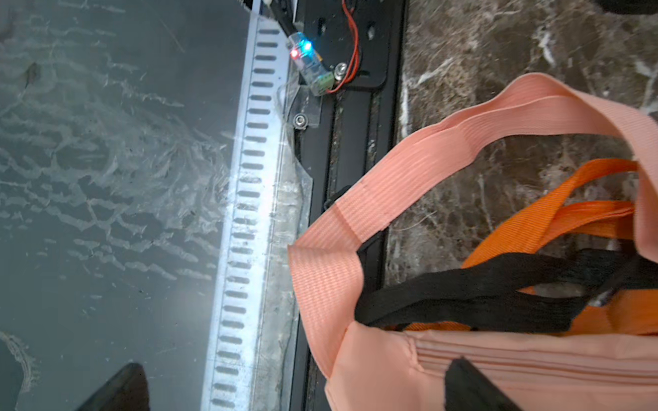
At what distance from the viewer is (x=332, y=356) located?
0.603ft

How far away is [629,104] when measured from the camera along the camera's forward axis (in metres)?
0.28

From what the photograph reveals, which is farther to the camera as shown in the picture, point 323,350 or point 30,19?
point 30,19

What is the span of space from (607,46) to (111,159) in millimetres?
413

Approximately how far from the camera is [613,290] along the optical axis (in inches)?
9.77

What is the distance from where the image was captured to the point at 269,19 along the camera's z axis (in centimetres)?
27.6

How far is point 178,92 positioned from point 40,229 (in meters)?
0.16

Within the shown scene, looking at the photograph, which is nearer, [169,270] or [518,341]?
[518,341]

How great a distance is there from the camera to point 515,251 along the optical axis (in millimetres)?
229

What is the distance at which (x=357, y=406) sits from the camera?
180 millimetres

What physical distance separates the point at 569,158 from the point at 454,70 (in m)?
0.11

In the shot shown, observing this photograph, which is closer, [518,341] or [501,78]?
[518,341]

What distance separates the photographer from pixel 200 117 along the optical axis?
27.1 cm

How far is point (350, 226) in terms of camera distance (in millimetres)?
246

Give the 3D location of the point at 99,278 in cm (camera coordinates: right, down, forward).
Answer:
(-19.3, 5.7, 26.3)

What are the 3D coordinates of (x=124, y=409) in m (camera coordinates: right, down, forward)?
(-0.051, 0.047, 0.080)

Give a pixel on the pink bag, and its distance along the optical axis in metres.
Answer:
(569, 383), 0.205 metres

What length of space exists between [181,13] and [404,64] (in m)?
0.20
